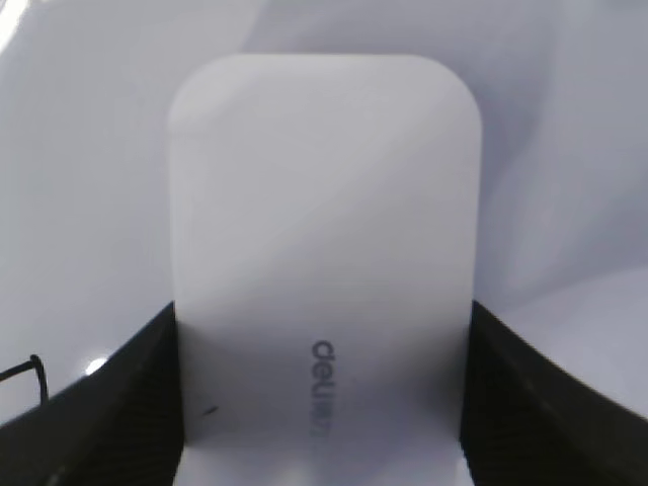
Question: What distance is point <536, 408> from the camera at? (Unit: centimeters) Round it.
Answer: 7

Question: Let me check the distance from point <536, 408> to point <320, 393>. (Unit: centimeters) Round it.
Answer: 4

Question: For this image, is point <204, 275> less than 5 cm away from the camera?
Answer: No

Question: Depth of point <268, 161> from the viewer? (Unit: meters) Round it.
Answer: 0.09

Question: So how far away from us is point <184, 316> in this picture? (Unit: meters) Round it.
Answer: 0.10

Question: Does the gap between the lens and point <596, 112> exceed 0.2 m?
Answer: No

